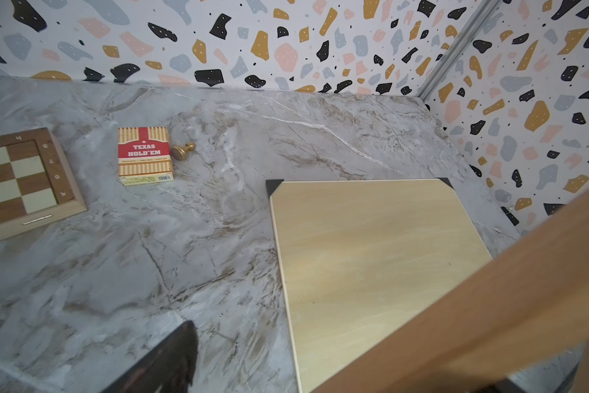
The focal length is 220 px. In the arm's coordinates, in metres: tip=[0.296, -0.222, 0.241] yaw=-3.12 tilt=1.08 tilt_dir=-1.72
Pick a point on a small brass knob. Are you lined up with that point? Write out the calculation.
Small brass knob: pixel (182, 149)
Going straight down, the gripper lands at: (254, 349)
Offset right in the picture ≈ -0.153 m
Offset up in the picture ≈ 0.256 m
Picture right, in the arm's axes = (cos(yaw), sin(yaw)) = (cos(-3.12), sin(-3.12)) = (-1.000, -0.022)
Picture up, in the arm's axes = (-sin(yaw), cos(yaw)) = (0.022, -1.000)
Move = offset right * picture right + offset up * picture up = -0.153 * (-1.000, -0.022) + 0.256 * (0.022, -1.000) = (0.159, -0.253) m
Goal = tip + move = (0.296, -0.222) + (0.159, -0.253) = (0.455, -0.475) m
Length of the move = sqrt(0.159^2 + (-0.253)^2) = 0.299 m
Lined up (within 0.02 m)? 0.299 >= 0.02, so no
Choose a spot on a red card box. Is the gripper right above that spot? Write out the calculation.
Red card box: pixel (144, 154)
Going straight down, the gripper lands at: (254, 349)
Offset right in the picture ≈ -0.197 m
Offset up in the picture ≈ 0.232 m
Picture right, in the arm's axes = (cos(yaw), sin(yaw)) = (cos(-3.12), sin(-3.12)) = (-1.000, -0.022)
Picture up, in the arm's axes = (-sin(yaw), cos(yaw)) = (0.022, -1.000)
Move = offset right * picture right + offset up * picture up = -0.197 * (-1.000, -0.022) + 0.232 * (0.022, -1.000) = (0.202, -0.228) m
Goal = tip + move = (0.296, -0.222) + (0.202, -0.228) = (0.498, -0.450) m
Length of the move = sqrt(0.202^2 + (-0.228)^2) = 0.305 m
Lined up (within 0.02 m)? 0.305 >= 0.02, so no
